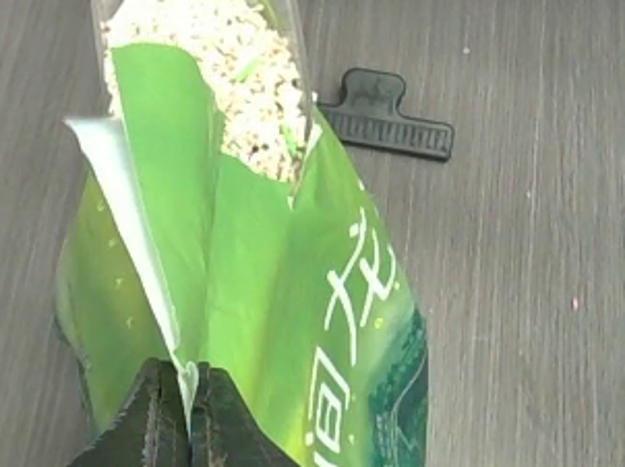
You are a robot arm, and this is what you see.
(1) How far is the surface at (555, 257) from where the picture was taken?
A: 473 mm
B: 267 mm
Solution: A: 473 mm
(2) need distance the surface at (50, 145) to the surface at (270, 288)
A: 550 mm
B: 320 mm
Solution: B: 320 mm
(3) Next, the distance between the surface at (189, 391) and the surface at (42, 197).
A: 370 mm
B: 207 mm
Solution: A: 370 mm
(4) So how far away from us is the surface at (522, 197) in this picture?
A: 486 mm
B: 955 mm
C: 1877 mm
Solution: A: 486 mm
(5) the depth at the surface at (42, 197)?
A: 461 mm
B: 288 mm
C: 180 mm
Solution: A: 461 mm
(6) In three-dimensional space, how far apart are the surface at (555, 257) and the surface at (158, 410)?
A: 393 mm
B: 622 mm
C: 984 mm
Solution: A: 393 mm
